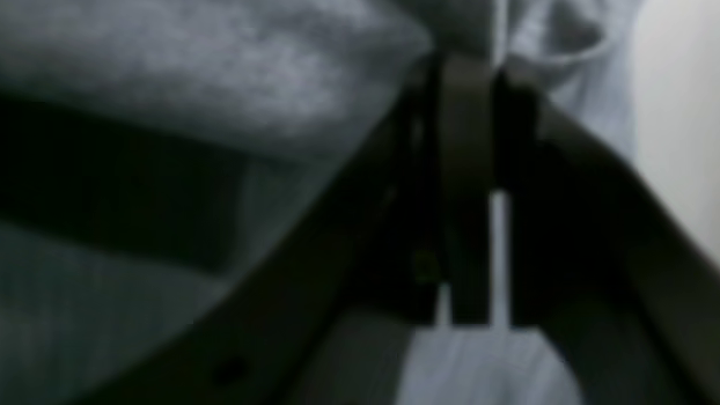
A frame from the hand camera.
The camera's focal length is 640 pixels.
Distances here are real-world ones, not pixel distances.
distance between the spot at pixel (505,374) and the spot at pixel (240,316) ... 0.14 m
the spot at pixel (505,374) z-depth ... 0.19 m
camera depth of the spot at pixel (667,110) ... 0.20 m
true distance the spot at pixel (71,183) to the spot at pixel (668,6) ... 0.18 m
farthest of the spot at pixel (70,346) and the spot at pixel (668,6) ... the spot at pixel (668,6)
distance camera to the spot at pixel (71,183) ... 0.14 m
